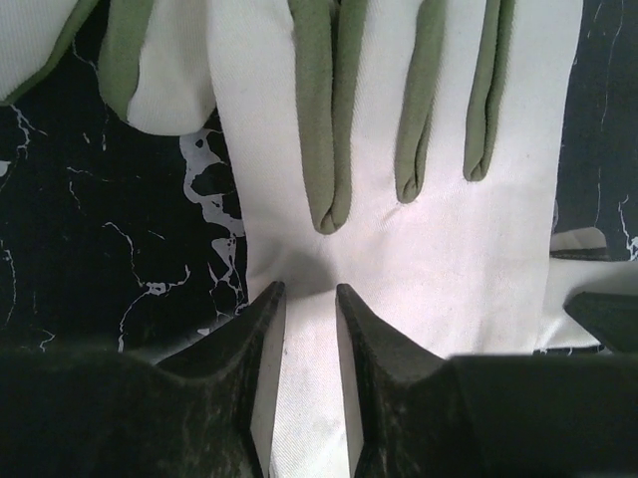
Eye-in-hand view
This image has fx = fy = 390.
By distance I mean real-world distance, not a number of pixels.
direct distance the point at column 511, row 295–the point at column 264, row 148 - 137 millimeters
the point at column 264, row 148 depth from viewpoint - 126 millimeters
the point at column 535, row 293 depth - 187 millimeters
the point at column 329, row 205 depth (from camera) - 139 millimeters
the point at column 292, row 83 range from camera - 121 millimeters
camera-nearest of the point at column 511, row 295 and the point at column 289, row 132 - the point at column 289, row 132
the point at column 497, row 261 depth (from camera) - 178 millimeters
